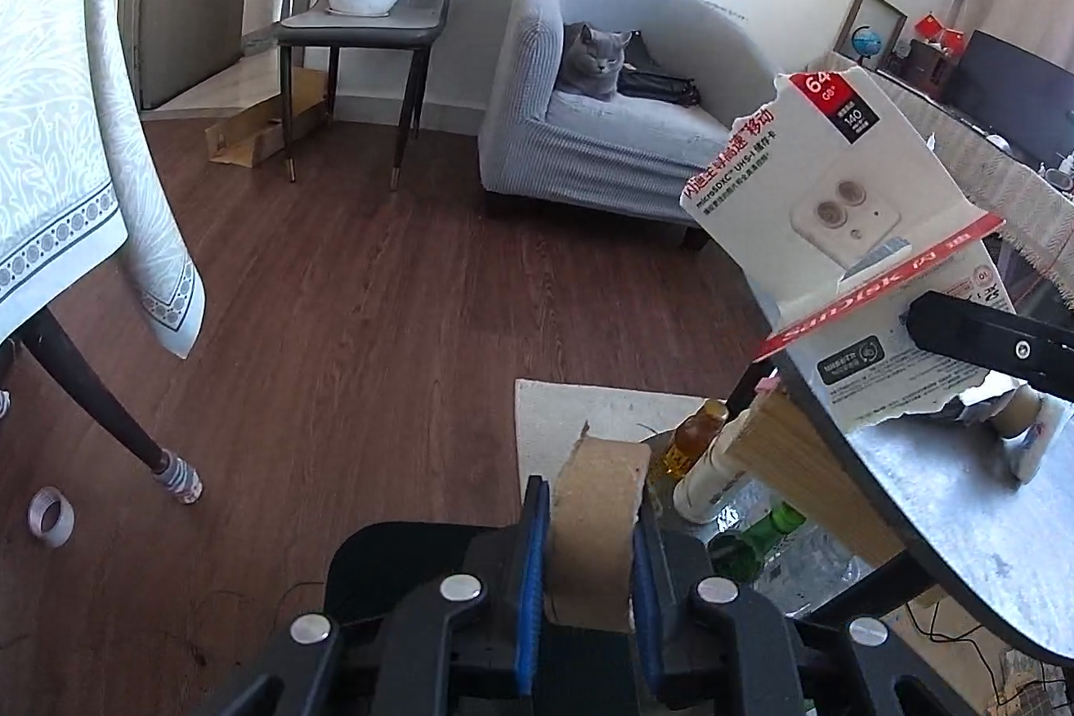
(1) In this image, is the brown cardboard tape roll near 601,479 narrower than 0.7 centimeters? Write 1 for yes and 0 for no.
Solution: 0
(2) How far back from the lens is the bottle near 737,557? Give it in centimeters. Use a full sentence.
Solution: The bottle near 737,557 lies at roughly 43.8 centimeters from the camera.
